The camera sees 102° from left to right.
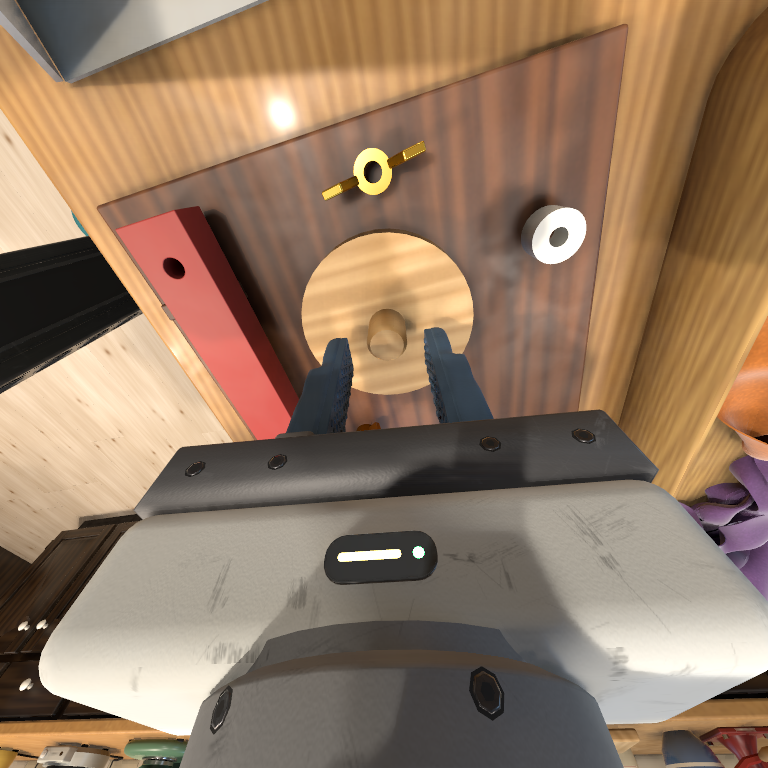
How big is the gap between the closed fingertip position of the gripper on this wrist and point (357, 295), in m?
0.037

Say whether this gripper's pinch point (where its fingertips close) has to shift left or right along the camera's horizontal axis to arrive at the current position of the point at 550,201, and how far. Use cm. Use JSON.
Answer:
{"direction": "right", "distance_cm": 8.5}

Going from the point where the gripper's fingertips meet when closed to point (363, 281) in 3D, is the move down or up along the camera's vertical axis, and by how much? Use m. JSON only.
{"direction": "up", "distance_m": 0.038}

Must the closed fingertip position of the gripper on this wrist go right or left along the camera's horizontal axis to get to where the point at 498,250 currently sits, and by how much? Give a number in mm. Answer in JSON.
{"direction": "right", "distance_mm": 63}

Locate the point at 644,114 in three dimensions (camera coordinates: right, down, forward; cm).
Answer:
(12.6, -13.0, 14.8)

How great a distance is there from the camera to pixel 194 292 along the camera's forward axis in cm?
15.7

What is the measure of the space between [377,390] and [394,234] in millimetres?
98

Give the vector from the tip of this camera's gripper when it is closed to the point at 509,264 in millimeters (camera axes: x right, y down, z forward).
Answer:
(71, -51, 15)

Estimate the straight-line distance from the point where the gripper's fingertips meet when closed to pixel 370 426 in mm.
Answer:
97

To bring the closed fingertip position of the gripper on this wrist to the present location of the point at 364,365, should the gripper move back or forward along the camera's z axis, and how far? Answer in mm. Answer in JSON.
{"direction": "forward", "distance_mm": 36}

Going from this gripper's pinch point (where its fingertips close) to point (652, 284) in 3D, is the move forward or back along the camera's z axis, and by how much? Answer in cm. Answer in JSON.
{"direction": "forward", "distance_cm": 3.0}

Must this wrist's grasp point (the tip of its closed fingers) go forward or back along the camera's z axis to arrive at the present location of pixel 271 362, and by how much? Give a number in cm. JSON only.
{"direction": "forward", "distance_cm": 3.1}

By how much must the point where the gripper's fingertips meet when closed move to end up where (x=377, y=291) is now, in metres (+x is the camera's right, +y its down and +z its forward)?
(-0.005, -0.034, 0.009)

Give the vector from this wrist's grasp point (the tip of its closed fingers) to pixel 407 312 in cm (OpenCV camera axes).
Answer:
(1.2, -2.3, 1.6)

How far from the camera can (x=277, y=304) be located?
193 mm

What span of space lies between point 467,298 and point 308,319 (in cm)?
9.3

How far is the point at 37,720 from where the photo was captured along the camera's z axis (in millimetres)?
1055

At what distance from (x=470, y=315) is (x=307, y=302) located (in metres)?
0.095

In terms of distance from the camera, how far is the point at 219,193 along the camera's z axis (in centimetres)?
16.0

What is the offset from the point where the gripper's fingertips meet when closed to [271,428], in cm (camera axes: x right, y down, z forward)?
(-7.9, 4.9, 4.7)
